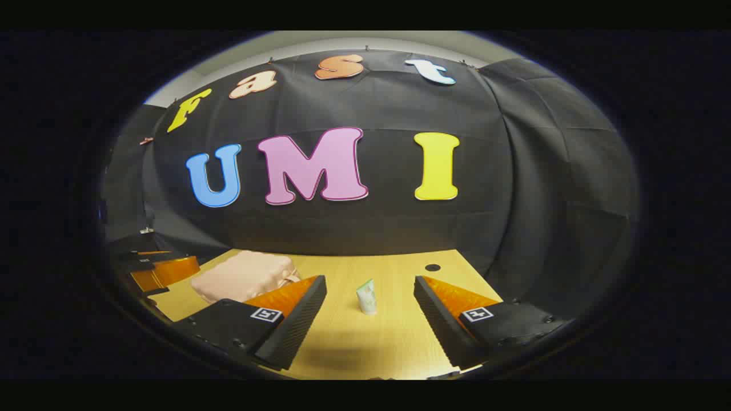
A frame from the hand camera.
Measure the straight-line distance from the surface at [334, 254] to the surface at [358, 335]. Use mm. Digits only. 429
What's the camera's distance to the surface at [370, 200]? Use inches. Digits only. 24.9
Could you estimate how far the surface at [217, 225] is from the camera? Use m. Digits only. 0.632
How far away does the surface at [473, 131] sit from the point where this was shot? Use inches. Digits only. 23.3
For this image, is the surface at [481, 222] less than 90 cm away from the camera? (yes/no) yes
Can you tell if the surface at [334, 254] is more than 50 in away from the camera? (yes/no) no
